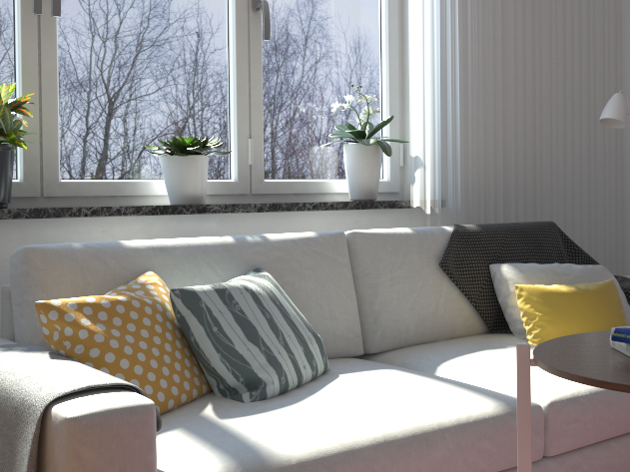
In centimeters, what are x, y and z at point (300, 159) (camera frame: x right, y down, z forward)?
(-6, -30, 346)

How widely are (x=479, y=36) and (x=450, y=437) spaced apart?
199 centimetres

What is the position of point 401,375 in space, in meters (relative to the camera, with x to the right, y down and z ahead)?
(0.24, 0.38, 2.44)

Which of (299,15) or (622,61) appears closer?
(299,15)

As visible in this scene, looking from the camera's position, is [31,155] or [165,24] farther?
[165,24]

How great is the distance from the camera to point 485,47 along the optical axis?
3.54 meters

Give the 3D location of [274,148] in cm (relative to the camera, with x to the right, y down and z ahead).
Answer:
(-15, -34, 339)

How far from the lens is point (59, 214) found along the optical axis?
2.64 metres

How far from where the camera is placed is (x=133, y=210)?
277cm

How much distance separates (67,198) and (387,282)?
107cm

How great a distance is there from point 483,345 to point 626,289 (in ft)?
2.47

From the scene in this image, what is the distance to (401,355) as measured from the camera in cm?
281

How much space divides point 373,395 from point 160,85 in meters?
1.46

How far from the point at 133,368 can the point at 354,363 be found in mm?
792

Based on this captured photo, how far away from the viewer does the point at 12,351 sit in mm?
2057

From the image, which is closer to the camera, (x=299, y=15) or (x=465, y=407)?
(x=465, y=407)

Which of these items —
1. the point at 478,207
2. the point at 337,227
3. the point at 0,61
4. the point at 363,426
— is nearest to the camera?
the point at 363,426

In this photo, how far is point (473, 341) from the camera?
9.63ft

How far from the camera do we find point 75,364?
6.24 feet

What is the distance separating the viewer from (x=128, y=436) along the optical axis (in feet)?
5.24

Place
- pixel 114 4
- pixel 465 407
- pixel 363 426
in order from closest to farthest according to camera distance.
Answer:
pixel 363 426
pixel 465 407
pixel 114 4

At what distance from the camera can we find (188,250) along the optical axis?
8.34 feet

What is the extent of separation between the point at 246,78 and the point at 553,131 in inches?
55.6
